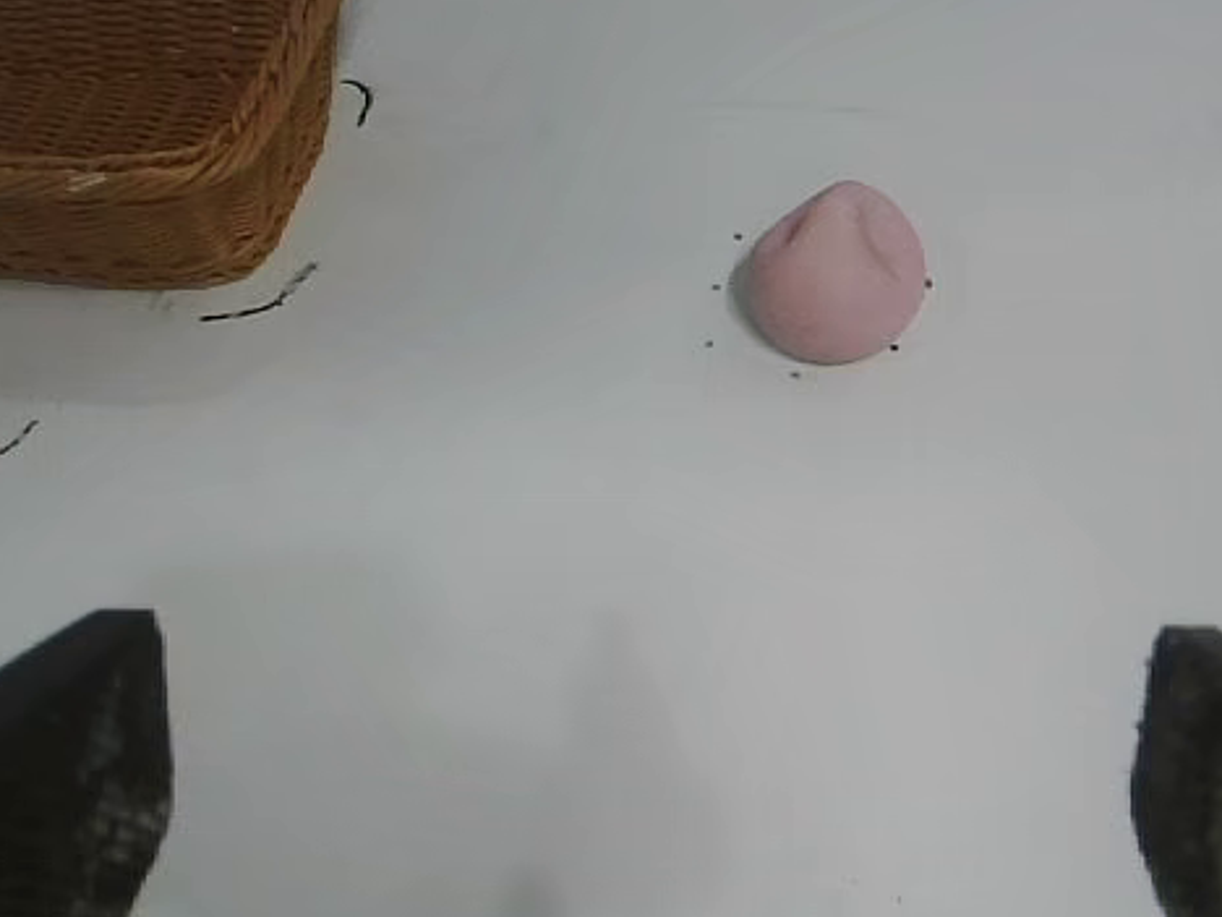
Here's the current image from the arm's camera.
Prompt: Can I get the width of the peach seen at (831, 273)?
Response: 6.6 cm

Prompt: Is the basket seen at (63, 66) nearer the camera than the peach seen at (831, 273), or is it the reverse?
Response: The peach

